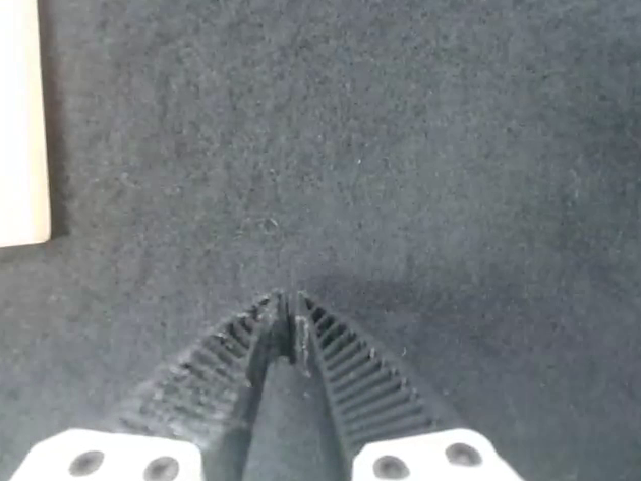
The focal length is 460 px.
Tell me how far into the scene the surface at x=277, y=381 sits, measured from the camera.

5.1 in

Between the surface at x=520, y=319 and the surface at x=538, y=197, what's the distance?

1.4 in

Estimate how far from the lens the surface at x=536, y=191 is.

5.4 in

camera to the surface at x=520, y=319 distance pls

5.4 in

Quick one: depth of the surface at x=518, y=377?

5.3 in

